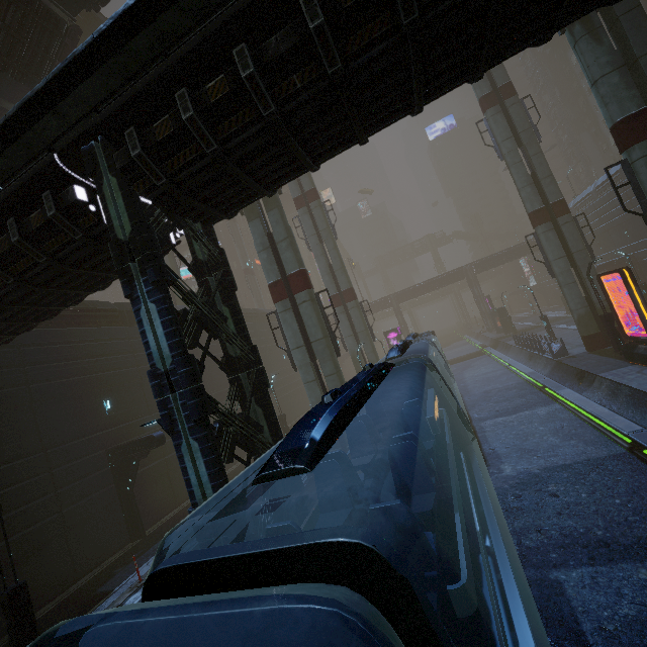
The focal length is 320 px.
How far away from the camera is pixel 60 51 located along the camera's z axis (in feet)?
60.8

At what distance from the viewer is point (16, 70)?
17641 millimetres

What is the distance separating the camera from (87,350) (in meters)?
18.3

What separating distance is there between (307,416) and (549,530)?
9808 mm

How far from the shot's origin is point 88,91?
631cm

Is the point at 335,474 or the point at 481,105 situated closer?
the point at 335,474

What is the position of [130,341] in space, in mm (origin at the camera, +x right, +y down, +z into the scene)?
(-12632, 1160, 21219)

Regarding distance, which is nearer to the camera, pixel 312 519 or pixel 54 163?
pixel 312 519

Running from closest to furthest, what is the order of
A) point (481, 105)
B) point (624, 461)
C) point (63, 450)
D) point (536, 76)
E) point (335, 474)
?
point (335, 474), point (624, 461), point (63, 450), point (481, 105), point (536, 76)

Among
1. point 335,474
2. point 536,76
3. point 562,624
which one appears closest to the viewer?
point 335,474

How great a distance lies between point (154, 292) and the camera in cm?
686

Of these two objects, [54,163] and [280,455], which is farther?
[54,163]

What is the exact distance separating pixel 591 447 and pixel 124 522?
72.8 feet

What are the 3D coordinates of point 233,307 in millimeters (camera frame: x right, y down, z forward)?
(-2591, -449, 9266)

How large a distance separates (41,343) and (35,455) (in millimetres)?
5437

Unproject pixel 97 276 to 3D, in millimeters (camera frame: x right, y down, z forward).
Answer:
(-6652, -1384, 9523)

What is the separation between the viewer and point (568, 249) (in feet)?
70.0

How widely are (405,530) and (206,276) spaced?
27.6 ft

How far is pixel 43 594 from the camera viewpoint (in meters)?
13.4

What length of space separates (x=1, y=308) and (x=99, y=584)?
38.7ft

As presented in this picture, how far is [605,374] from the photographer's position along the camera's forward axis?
16.6m

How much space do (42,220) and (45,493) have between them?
1377cm

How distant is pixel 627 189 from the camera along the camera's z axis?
31.9 metres
